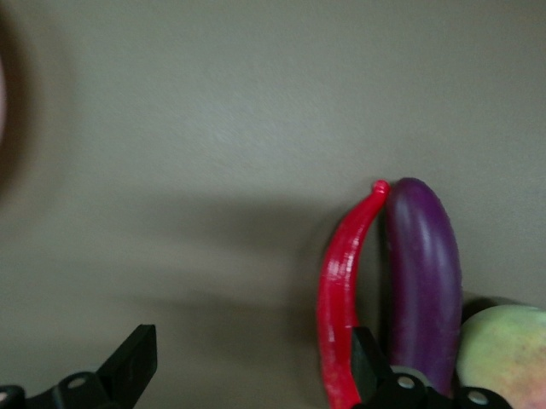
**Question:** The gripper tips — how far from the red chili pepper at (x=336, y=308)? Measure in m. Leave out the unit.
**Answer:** 0.060

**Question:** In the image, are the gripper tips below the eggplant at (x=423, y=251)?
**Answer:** yes

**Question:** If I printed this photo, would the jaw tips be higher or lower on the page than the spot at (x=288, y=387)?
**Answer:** higher

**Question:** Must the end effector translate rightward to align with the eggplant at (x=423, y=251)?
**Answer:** yes

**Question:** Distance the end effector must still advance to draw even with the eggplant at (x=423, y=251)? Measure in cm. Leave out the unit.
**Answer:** 2.7

